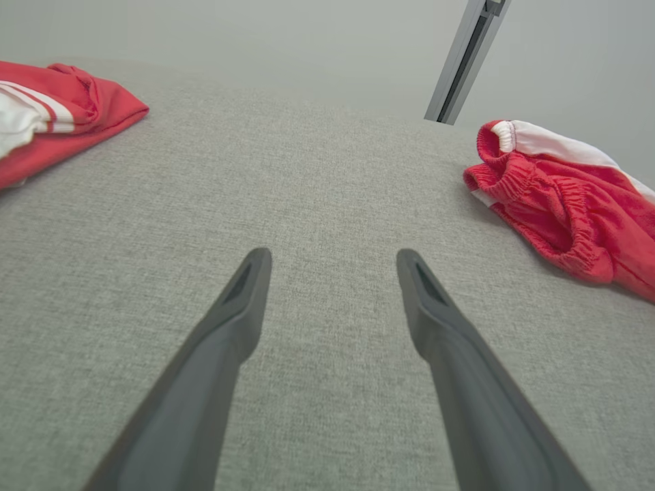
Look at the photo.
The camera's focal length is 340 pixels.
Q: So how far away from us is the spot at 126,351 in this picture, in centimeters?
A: 14.0 cm
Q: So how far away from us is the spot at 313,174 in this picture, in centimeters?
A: 24.5 cm
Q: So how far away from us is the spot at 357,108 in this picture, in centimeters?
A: 34.2 cm
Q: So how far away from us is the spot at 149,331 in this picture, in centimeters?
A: 14.7 cm
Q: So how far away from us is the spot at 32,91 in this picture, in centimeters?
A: 21.3 cm
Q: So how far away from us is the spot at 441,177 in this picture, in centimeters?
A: 26.9 cm
